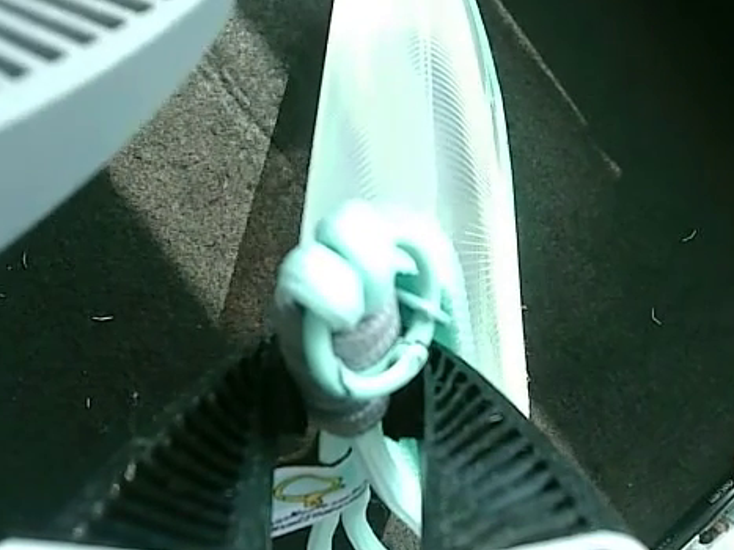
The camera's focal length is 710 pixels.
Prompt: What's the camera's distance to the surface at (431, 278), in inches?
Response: roughly 4.7 in

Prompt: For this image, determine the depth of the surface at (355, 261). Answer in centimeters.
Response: roughly 11.0 cm

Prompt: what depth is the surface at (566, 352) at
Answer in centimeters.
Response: roughly 33.7 cm

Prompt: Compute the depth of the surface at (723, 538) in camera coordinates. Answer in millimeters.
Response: roughly 351 mm

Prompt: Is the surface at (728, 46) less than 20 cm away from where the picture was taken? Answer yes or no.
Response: no

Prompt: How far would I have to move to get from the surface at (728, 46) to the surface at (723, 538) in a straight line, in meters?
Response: roughly 0.244 m

